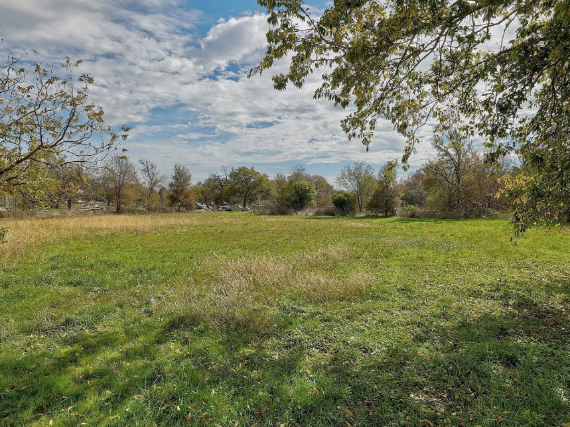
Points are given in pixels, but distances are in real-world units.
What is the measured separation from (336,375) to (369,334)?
1312 millimetres

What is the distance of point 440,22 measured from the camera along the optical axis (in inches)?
162

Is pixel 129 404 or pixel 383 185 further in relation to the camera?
pixel 383 185

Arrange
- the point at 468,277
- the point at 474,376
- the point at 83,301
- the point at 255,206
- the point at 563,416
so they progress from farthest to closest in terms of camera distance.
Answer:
the point at 255,206
the point at 468,277
the point at 83,301
the point at 474,376
the point at 563,416

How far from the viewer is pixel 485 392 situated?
3524mm

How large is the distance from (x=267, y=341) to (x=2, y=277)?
824 centimetres

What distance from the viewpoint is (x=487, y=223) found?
2084 centimetres

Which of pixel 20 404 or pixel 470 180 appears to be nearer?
pixel 20 404

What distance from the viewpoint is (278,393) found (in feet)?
11.9

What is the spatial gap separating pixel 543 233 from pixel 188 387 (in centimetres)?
1766

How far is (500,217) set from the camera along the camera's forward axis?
24.8 meters

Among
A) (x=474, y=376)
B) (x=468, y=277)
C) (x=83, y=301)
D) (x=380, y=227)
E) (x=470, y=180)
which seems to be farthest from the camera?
(x=470, y=180)

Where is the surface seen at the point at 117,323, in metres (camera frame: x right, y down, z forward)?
(-3.10, 2.03, 5.60)

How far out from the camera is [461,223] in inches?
840

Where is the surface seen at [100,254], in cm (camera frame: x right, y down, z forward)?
(-732, 157, 1183)

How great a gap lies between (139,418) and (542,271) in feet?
34.5

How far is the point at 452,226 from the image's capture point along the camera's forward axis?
63.4 ft

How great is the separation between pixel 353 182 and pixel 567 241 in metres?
22.8

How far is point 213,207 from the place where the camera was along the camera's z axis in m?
60.2

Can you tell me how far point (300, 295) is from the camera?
6.83m

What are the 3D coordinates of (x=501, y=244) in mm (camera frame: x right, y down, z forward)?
(9346, 1276, 12330)

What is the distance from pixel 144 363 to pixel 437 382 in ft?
12.9

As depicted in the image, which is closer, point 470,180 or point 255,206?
point 470,180
